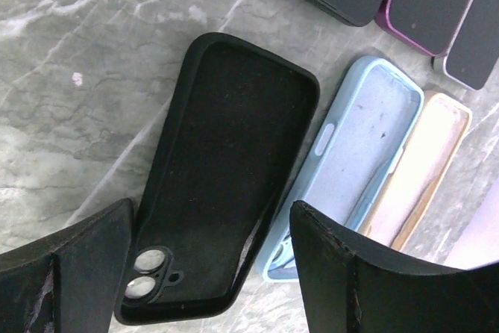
(1) How far does the hand have to reach forward to get level with the case at (245, 99)? A rough figure will do.
Solution: 4 centimeters
(2) Camera view: the case at (245, 99) left or right of the gripper?
A) right
B) left
Solution: A
(3) Find: distance between gripper tips and the phone at (467, 65).
A) 31 centimeters
B) 21 centimeters
C) 14 centimeters
Solution: B
